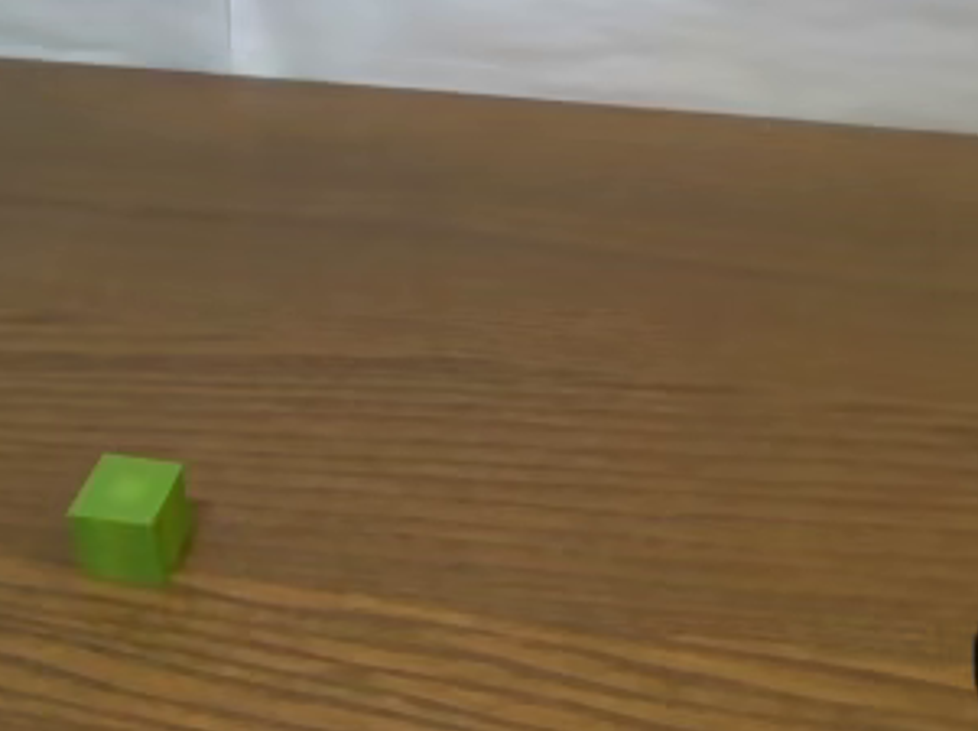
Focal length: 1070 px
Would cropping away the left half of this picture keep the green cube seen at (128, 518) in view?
No.
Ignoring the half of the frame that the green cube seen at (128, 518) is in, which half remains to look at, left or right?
Right.
